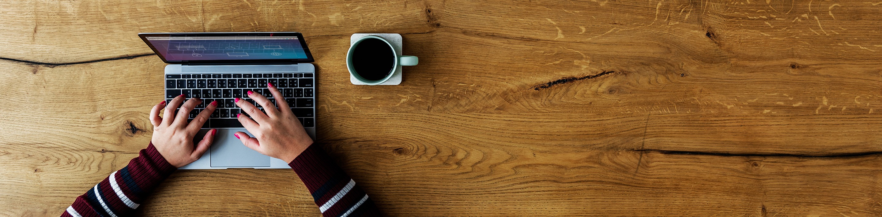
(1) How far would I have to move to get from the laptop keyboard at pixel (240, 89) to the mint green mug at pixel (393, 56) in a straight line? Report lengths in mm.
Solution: roughly 300 mm
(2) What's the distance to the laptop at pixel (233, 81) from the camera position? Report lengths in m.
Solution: roughly 0.997 m
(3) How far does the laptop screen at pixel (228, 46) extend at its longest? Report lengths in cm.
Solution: roughly 31.0 cm
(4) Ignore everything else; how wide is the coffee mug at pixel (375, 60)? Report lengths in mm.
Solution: roughly 90 mm
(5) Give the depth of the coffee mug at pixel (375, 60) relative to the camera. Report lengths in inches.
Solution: roughly 38.5 in
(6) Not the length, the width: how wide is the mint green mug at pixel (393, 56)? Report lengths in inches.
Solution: roughly 3.4 in
